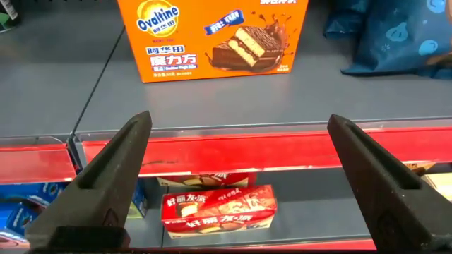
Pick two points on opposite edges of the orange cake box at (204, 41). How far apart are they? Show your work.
True span: about 17.0 cm
Endpoints: (130, 41), (297, 41)
Span in pixels = 297 - 130 = 167 px
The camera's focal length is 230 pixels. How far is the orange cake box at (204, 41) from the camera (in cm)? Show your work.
Distance = focal length * true span / span in pixels = 230 * 17.0 / 167 = 23.4 cm
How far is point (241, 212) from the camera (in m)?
0.467
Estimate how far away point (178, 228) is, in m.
0.486
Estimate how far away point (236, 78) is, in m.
0.265
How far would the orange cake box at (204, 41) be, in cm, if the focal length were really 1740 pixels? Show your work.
Distance = focal length * true span / span in pixels = 1740 * 17.0 / 167 = 177.1 cm
